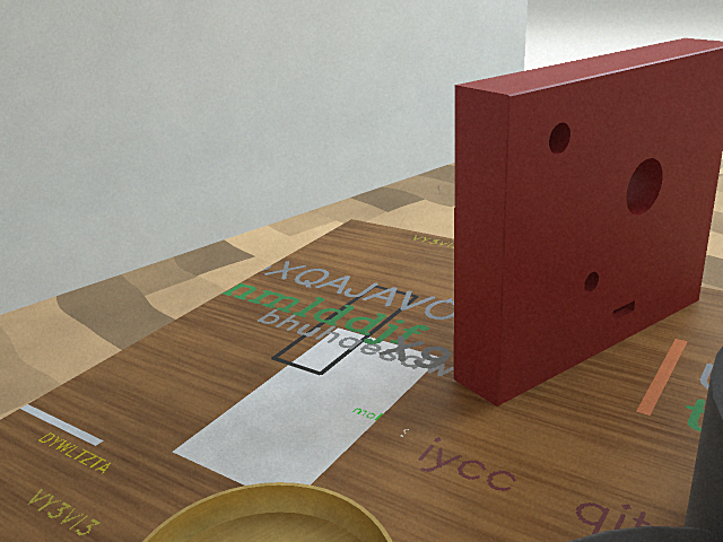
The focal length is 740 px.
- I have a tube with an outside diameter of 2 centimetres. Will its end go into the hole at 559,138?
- no
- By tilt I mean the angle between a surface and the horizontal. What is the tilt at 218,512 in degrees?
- about 71°
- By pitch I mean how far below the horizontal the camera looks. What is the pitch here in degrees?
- about 25°
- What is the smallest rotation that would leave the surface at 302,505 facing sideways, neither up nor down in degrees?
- about 24°
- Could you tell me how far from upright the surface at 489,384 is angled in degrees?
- about 0°
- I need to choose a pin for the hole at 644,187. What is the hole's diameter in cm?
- about 2 centimetres
